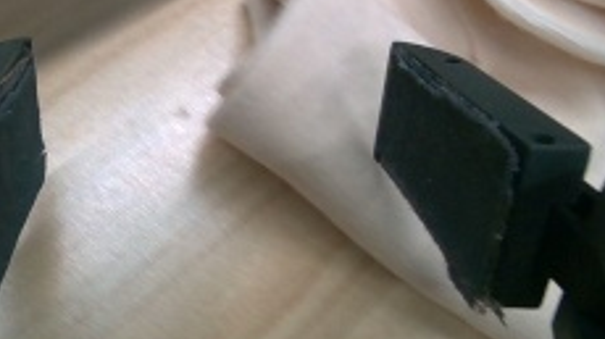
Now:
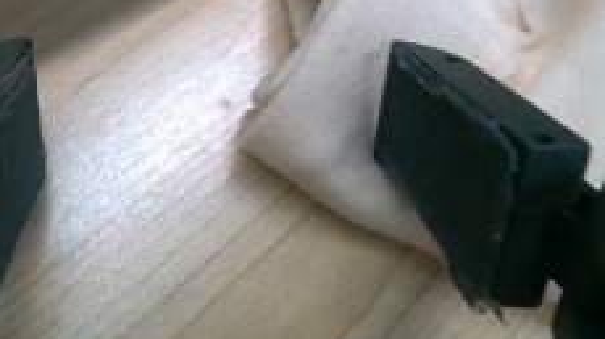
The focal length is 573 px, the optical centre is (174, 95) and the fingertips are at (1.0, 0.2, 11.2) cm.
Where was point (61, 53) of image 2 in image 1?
[40, 67]
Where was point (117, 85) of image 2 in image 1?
[88, 96]
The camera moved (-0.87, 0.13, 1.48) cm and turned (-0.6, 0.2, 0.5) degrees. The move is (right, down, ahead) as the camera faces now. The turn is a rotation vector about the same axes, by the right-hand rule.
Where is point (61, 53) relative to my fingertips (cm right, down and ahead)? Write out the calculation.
In image 1: (40, 67)
Lens distortion: small
With the camera's turn undone = (40, 67) rotated by (0.6, -0.2, -0.5) degrees = (38, 62)
Disparity in x = 38 - 61 = -23 px
Pixels from centre = 38 - 174 = -136 px
Depth = (focal length * move right - pixels from centre * move ahead) / disparity = (573 * (-0.87) - (-136) * 1.48) / (-23) = (-498.51 - (-201.28)) / (-23) = -297.23 / (-23) = 12.9 cm
Right of the camera = (x - centre x) * depth / focal length = (61 - 174) * 12.9 / 573 = -2.5 cm
Down from the camera = (y - centre y) * depth / focal length = (53 - 95) * 12.9 / 573 = -0.9 cm
Offset = (right, down, depth) - fingertips = (-2.5, -0.9, 12.9) - (1.0, 0.2, 11.2) = (-3.5, -1.1, 1.7) cm
If I closed now, would that point be between the fingertips? no
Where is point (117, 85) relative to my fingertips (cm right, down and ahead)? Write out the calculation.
In image 1: (88, 96)
Lens distortion: small
With the camera's turn undone = (88, 96) rotated by (0.6, -0.2, -0.5) degrees = (86, 91)
Disparity in x = 86 - 117 = -31 px
Pixels from centre = 86 - 174 = -88 px
Depth = (focal length * move right - pixels from centre * move ahead) / disparity = (573 * (-0.87) - (-88) * 1.48) / (-31) = (-498.51 - (-130.24)) / (-31) = -368.27 / (-31) = 11.9 cm
Right of the camera = (x - centre x) * depth / focal length = (117 - 174) * 11.9 / 573 = -1.2 cm
Down from the camera = (y - centre y) * depth / focal length = (85 - 95) * 11.9 / 573 = -0.2 cm
Offset = (right, down, depth) - fingertips = (-1.2, -0.2, 11.9) - (1.0, 0.2, 11.2) = (-2.2, -0.4, 0.7) cm
If I closed now, would that point be between the fingertips? maybe
